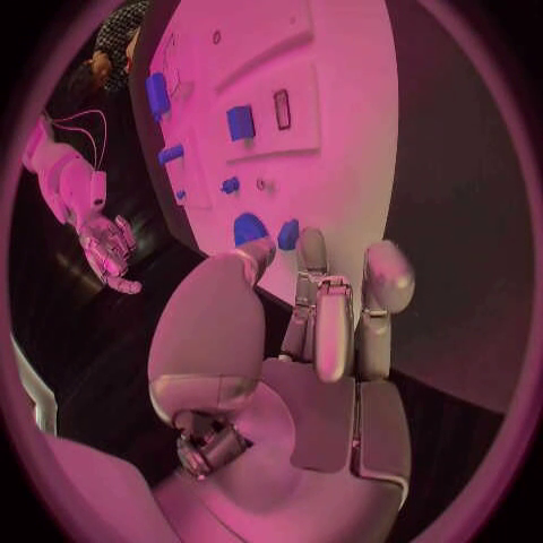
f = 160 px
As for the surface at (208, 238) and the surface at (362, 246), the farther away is the surface at (208, 238).
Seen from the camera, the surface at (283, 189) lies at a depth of 136 millimetres.
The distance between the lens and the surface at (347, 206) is 106 millimetres.
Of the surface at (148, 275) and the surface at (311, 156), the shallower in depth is the surface at (311, 156).
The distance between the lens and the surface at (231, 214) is 210 millimetres.
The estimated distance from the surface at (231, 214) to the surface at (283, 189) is 102 millimetres.
